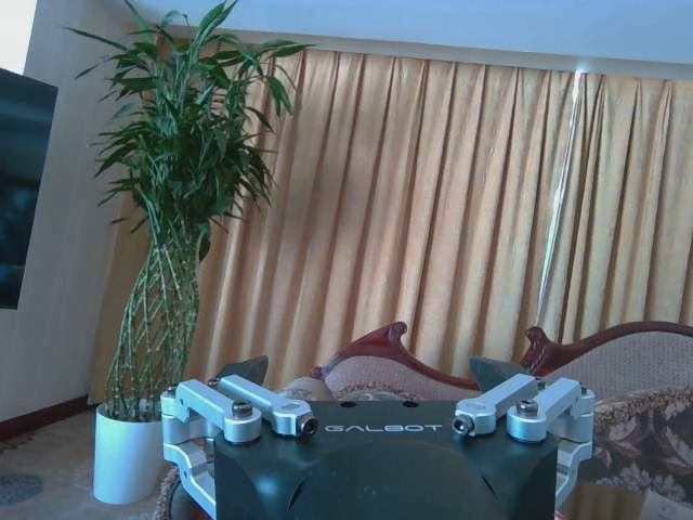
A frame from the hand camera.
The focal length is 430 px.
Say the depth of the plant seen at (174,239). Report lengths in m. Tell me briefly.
Approximately 1.82 metres.
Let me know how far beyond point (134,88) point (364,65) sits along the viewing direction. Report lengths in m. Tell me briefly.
About 0.72 metres further away.
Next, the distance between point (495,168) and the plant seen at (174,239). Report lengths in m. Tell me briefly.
Close to 1.68 metres.
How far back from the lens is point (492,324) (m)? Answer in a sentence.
The depth is 2.28 metres.
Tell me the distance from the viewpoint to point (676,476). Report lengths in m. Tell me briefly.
About 1.34 metres.
